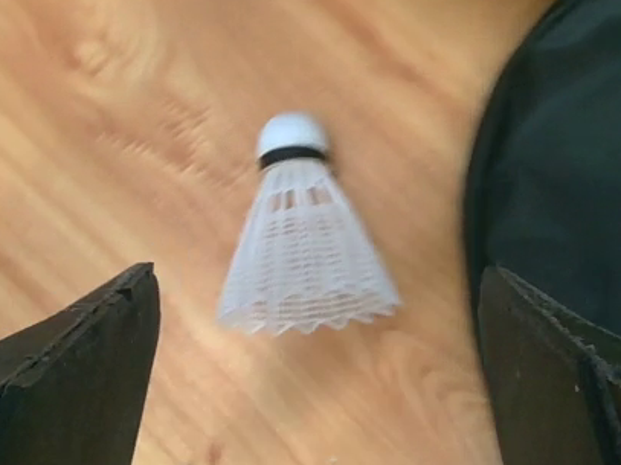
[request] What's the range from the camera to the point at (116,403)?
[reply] 11.9 cm
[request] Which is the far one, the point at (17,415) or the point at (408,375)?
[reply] the point at (408,375)
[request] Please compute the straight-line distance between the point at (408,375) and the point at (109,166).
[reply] 14.6 cm
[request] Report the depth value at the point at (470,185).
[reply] 24.3 cm
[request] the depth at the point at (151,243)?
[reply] 26.7 cm
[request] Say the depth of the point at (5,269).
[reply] 27.4 cm
